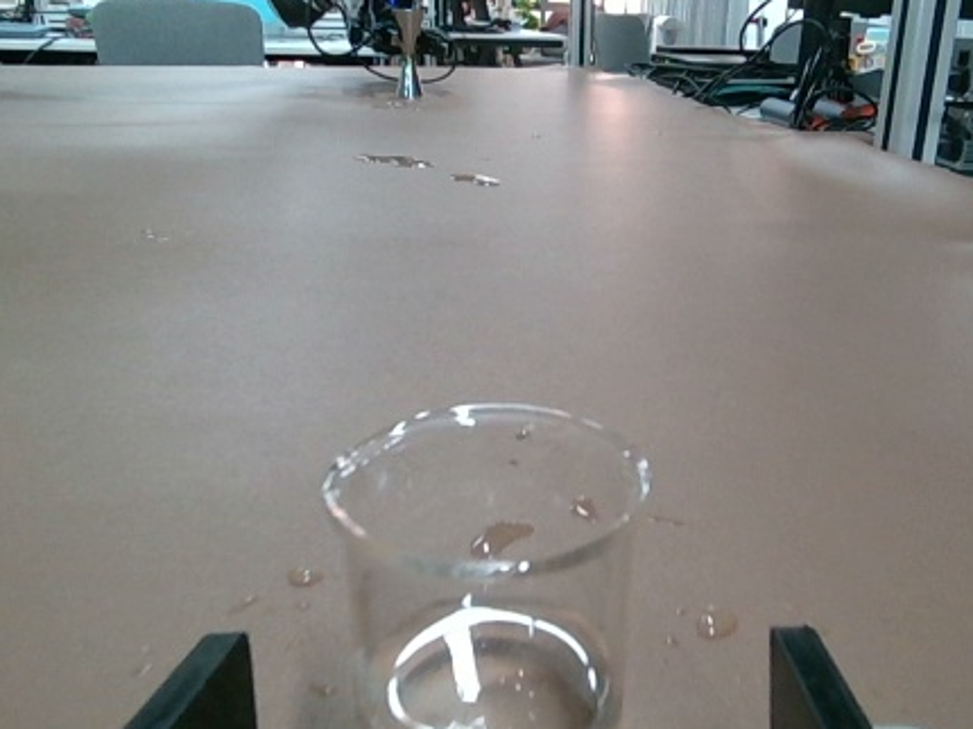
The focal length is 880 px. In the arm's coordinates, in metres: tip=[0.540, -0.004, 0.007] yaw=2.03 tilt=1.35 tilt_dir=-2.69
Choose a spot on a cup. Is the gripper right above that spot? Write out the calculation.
Cup: at (485, 519)
Spot straight below the gripper: (513, 721)
Error right in the image ≈ -0.012 m
Error up in the image ≈ 0.071 m
Image right, in the arm's axes = (cos(yaw), sin(yaw)) = (cos(2.03), sin(2.03)) = (-0.443, 0.896)
Image up, in the arm's axes = (-sin(yaw), cos(yaw)) = (-0.896, -0.443)
Move = error right × image right + error up × image up = -0.012 × (-0.443, 0.896) + 0.071 × (-0.896, -0.443) = (-0.058, -0.042) m
Target = tip + move = (0.540, -0.004) + (-0.058, -0.042) = (0.482, -0.046) m
Length of the move = √((-0.058)² + (-0.042)²) = 0.072 m
Lined up (within 0.02 m)? 0.072 ≥ 0.02, so no
